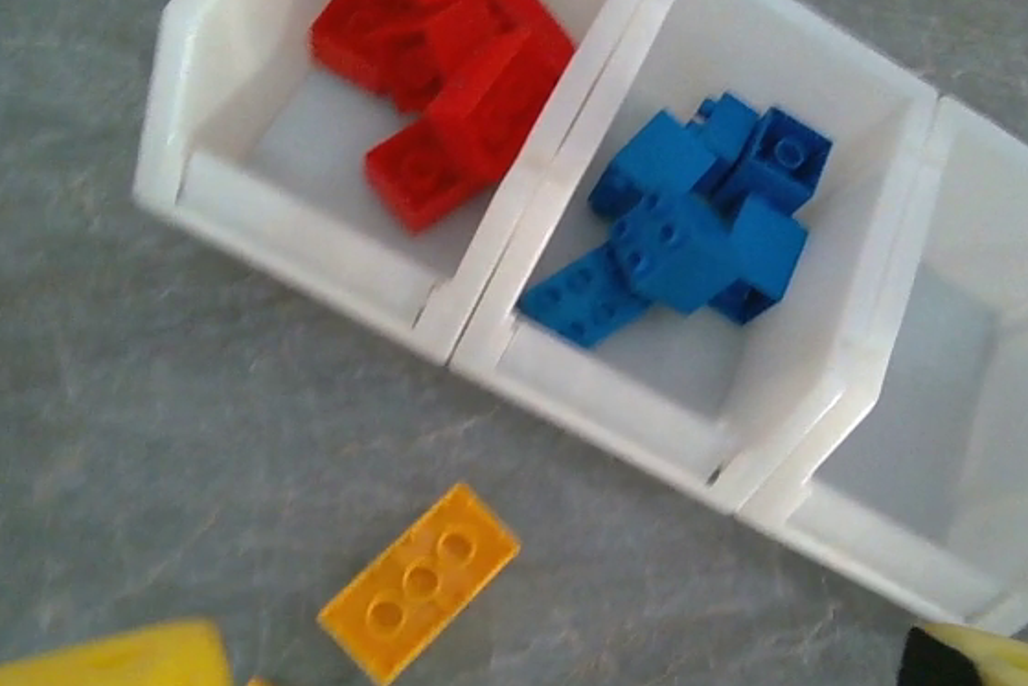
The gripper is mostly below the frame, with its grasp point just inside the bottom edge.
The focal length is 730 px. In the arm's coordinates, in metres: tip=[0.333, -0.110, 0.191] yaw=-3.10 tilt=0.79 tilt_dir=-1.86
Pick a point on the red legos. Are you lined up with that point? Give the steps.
Red legos: at (447, 74)
Going straight down, the gripper lands at: (418, 630)
Offset right in the picture ≈ 0.000 m
Offset up in the picture ≈ 0.198 m
Picture right, in the arm's axes = (cos(yaw), sin(yaw)) = (cos(-3.10), sin(-3.10)) = (-0.999, -0.042)
Picture up, in the arm's axes = (-sin(yaw), cos(yaw)) = (0.042, -0.999)
Move = offset right × picture right + offset up × picture up = 0.000 × (-0.999, -0.042) + 0.198 × (0.042, -0.999) = (0.008, -0.198) m
New position = tip + move = (0.333, -0.110) + (0.008, -0.198) = (0.341, -0.308) m
Length of the move = √(0.008² + (-0.198)²) = 0.198 m
Lined up (within 0.02 m)? 0.198 ≥ 0.02, so no
